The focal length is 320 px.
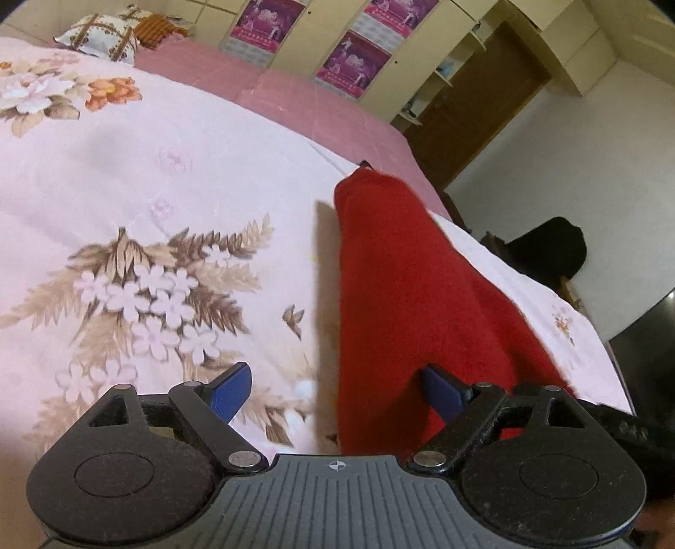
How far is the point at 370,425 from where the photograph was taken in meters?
0.14

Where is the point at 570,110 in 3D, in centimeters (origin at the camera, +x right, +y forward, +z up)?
(227.5, 209.8, 182.2)

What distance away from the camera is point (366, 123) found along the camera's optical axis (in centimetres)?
154.1

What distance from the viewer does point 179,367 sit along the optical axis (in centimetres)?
14.9

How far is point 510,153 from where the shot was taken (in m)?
2.78

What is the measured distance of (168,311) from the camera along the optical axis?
0.531 ft

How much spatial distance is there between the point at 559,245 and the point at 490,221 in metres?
0.95

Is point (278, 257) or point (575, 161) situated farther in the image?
point (575, 161)

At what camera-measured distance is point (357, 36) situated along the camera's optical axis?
5.772 ft

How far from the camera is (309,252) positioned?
26.4cm

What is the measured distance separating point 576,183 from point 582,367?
2.38 m

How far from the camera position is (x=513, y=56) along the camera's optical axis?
2.12m

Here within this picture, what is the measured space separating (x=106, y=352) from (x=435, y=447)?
0.15m

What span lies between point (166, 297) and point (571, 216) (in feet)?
9.41

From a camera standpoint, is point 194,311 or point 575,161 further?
point 575,161

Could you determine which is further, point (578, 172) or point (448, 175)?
point (448, 175)

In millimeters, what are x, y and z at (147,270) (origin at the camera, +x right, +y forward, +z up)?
(-115, 168, 16)

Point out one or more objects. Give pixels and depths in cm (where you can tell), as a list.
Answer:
- pink floral bedspread (139, 198): 19.4 cm
- small red garment (404, 295)
- dark bag (548, 249): 211.1 cm
